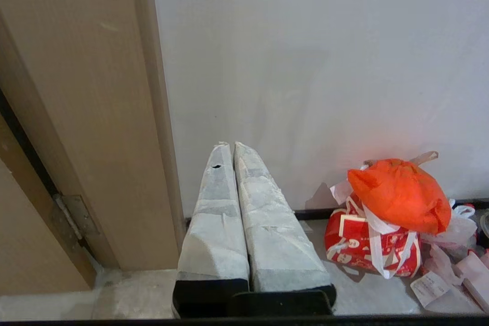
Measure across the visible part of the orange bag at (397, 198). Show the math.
Physical span: about 18.4 cm
Opposite edges: (366, 205), (441, 190)
Span in pixels = sqrt((441 - 366)^2 + (205 - 190)^2) = 76 px
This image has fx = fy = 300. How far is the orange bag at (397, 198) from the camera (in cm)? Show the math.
Distance = focal length * physical span / span in pixels = 300 * 18.4 / 76 = 72.6 cm
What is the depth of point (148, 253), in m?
0.805
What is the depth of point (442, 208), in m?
0.691
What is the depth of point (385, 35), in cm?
58.9
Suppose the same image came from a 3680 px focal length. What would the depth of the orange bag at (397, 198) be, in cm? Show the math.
Distance = focal length * physical span / span in pixels = 3680 * 18.4 / 76 = 890.9 cm
